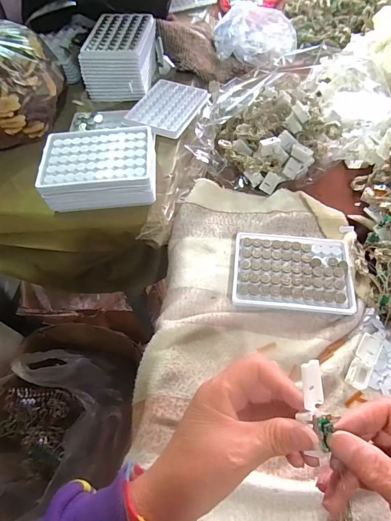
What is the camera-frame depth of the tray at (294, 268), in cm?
38.3
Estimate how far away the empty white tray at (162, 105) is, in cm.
51.0
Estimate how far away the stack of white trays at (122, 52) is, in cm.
53.6
